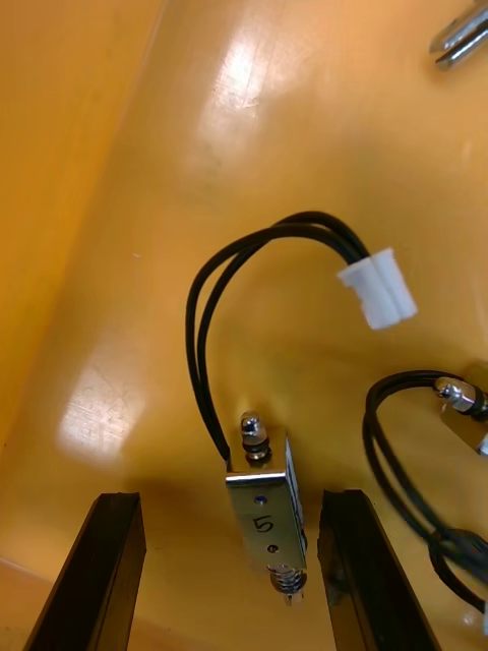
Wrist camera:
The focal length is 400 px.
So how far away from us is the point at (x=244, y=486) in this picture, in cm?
8.4 cm.
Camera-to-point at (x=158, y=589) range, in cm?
12.1 cm.
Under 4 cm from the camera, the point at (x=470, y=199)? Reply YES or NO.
NO.
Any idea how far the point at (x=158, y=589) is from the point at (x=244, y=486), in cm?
6.5 cm.
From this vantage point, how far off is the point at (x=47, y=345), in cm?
9.4 cm.
